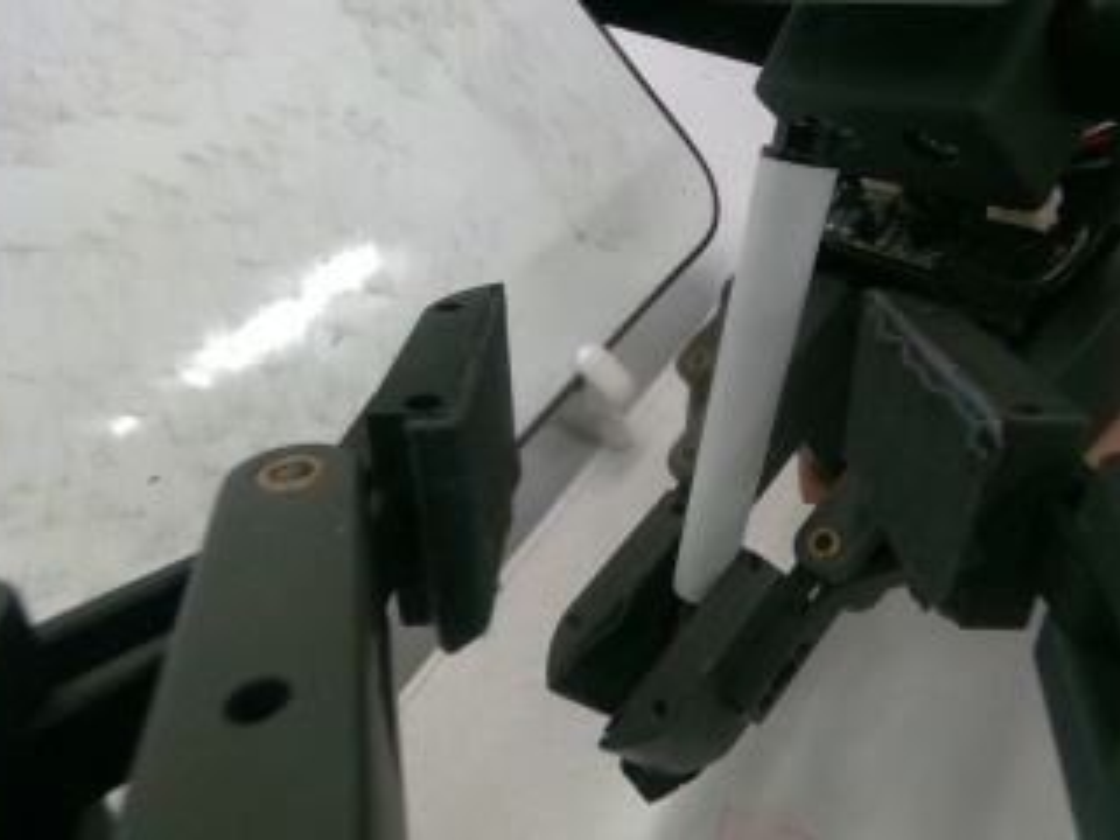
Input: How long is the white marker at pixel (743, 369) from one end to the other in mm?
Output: I'd say 75 mm.
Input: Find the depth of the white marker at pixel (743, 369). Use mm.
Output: It's about 121 mm away.
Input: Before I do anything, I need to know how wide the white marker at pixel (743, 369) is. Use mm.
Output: Approximately 11 mm.
